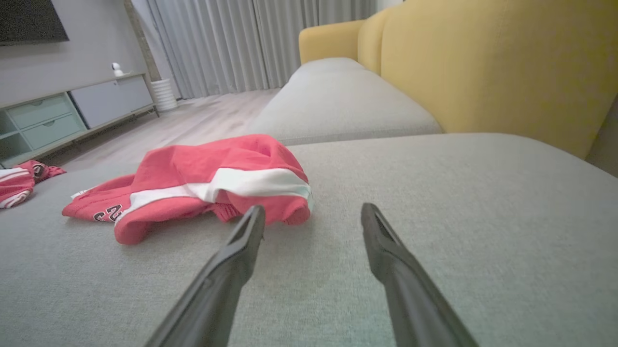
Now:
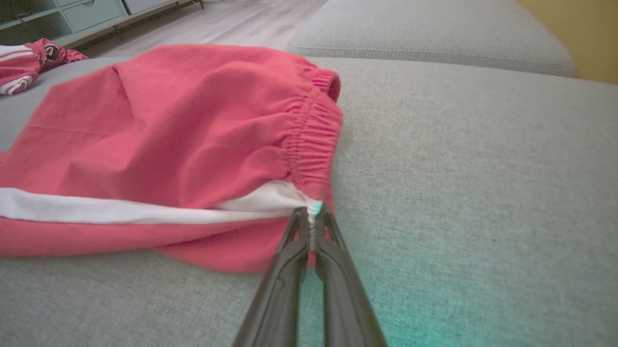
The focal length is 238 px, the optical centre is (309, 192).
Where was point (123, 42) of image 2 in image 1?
[81, 153]
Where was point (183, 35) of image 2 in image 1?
[141, 141]
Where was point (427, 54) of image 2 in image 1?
[339, 135]
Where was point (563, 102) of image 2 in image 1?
[409, 152]
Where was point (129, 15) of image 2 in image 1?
[88, 129]
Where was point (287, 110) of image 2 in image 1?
hidden
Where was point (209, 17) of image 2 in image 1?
[165, 123]
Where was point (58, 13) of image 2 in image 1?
[17, 135]
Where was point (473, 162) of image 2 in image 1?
[353, 193]
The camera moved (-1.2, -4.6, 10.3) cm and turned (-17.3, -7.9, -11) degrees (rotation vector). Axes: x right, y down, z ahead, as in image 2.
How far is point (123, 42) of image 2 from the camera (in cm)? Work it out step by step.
Same point in image 1: (81, 153)
Lens distortion: too large to triangulate
Depth by eye ≈ 182.4 cm
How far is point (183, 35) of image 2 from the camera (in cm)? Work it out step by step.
Same point in image 1: (141, 141)
Lens distortion: small
Corrected for the turn = (141, 141) rotated by (17.3, 7.9, 11) degrees = (187, 35)
Shift in x = 187 − 183 = 4 px, too small to triangulate
Depth by eye ≈ 180.8 cm
